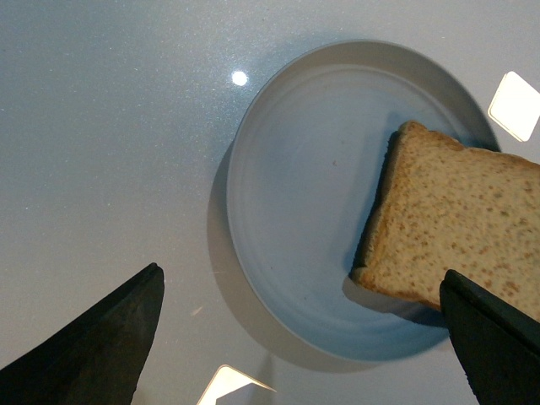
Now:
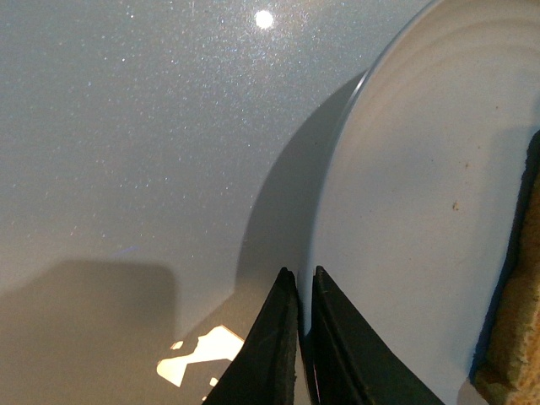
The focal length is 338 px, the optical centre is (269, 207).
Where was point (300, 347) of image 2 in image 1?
on the gripper
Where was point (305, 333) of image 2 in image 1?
on the gripper
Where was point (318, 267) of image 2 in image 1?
on the gripper
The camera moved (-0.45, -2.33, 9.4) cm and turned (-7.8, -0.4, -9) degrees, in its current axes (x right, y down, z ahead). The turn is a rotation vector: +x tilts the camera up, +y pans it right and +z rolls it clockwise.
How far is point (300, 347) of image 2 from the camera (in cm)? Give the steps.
In image 1: it moves with the camera, so can't triangulate
Estimated depth ≈ 8.8 cm
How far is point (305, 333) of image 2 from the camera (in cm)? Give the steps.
In image 1: it moves with the camera, so can't triangulate
Estimated depth ≈ 8.4 cm
